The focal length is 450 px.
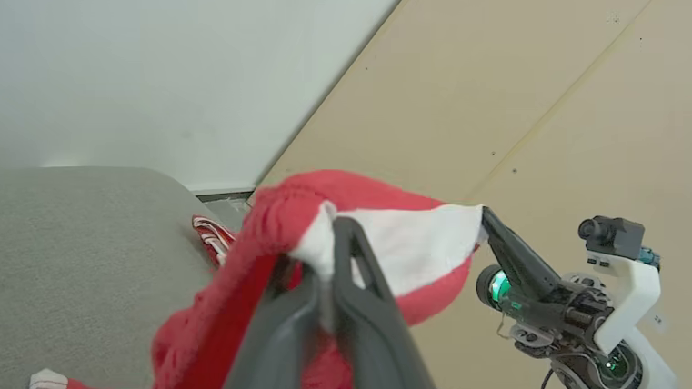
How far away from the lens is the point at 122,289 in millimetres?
466

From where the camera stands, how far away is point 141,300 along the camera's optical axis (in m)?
0.473

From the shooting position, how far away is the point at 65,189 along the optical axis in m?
0.531

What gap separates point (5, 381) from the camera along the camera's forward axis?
310 millimetres

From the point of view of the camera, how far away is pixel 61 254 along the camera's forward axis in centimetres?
44.3

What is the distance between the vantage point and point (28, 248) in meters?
0.418

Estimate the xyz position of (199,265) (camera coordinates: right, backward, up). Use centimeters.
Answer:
(-20.3, -61.2, -9.7)

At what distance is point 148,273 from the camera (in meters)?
0.521

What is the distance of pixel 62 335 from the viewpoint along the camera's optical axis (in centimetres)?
36.9

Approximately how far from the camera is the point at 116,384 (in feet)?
1.225
